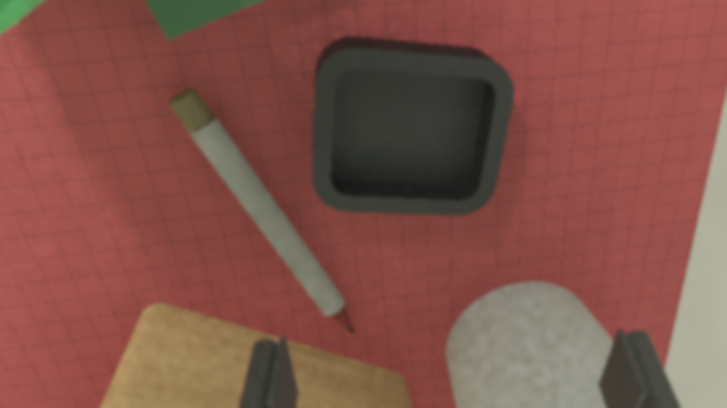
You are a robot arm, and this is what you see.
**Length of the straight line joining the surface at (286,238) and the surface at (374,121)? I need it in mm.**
about 63 millimeters

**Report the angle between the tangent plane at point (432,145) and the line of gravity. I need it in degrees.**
about 90 deg

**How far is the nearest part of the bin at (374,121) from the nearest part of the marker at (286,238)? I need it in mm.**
about 21 millimeters

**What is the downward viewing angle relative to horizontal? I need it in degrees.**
about 63 deg

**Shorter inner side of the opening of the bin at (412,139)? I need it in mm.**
about 51 millimeters

